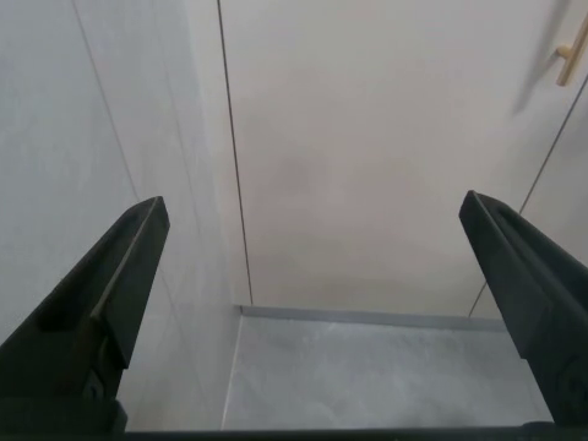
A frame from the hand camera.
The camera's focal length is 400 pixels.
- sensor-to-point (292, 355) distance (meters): 0.803
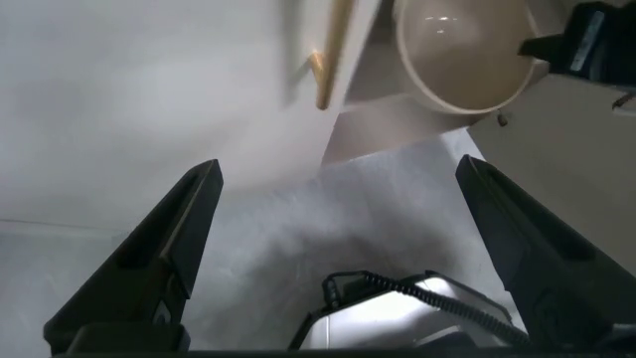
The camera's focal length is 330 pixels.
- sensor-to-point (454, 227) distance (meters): 0.832
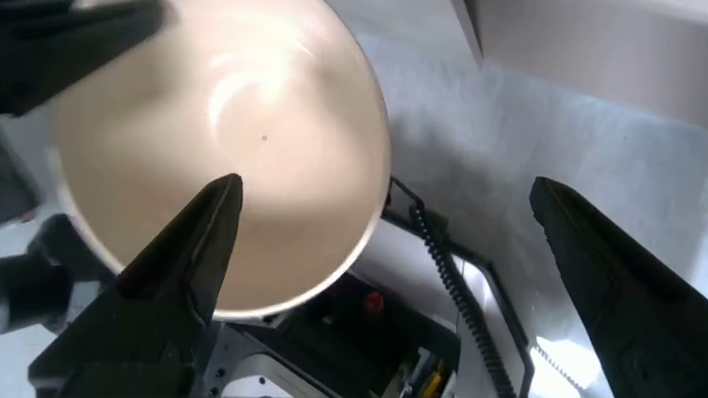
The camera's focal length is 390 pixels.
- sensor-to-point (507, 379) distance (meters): 0.501
